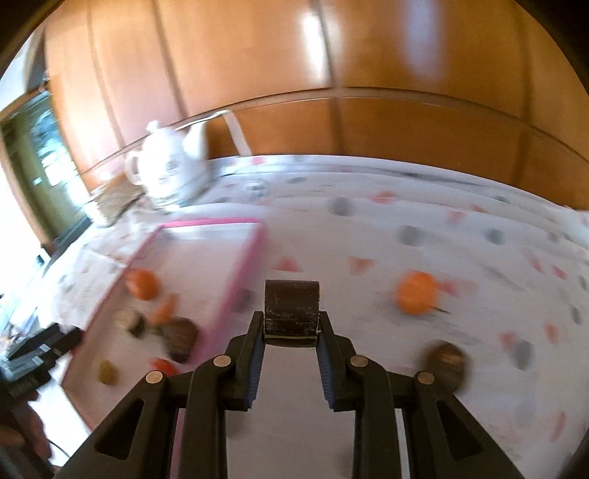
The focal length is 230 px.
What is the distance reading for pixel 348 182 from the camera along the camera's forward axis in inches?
13.67

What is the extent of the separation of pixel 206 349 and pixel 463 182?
0.447 meters

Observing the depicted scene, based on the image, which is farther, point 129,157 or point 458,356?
point 129,157

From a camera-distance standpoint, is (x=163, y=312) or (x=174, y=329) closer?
(x=174, y=329)

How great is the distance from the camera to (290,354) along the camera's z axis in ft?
0.565

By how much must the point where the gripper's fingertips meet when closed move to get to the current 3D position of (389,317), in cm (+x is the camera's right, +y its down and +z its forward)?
(8.7, 1.7, 5.3)

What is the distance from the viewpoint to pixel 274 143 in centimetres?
42.8

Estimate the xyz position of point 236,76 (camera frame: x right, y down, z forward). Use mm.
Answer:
(-107, -362, 338)

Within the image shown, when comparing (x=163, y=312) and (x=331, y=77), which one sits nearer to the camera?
(x=163, y=312)

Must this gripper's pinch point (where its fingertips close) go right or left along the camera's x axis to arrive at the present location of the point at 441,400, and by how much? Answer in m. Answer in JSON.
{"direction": "right", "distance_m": 0.049}

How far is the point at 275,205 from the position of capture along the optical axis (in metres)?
0.318

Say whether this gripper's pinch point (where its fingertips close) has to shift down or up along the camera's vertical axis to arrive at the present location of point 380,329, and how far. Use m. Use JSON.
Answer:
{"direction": "down", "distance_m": 0.025}

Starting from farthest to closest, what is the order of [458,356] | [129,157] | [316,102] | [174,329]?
[129,157]
[316,102]
[174,329]
[458,356]

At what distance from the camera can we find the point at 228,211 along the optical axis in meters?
0.318

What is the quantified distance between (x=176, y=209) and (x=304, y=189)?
0.852ft

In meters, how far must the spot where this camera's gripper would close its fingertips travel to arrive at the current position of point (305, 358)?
0.060

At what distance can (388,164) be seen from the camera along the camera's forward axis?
352mm

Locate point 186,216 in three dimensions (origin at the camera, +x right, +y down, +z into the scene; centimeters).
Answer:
(-17.7, -7.1, 35.8)

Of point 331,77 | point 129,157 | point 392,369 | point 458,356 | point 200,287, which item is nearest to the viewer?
point 458,356

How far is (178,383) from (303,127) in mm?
438

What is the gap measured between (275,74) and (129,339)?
1.551ft

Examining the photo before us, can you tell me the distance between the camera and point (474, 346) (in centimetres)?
13.9

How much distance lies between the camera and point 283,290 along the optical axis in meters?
0.106

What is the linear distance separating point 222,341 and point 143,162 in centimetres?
39.6

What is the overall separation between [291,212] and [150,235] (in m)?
0.216

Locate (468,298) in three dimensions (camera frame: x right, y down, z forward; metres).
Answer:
(0.181, 0.042, 0.174)

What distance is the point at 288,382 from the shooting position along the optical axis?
15.5 cm
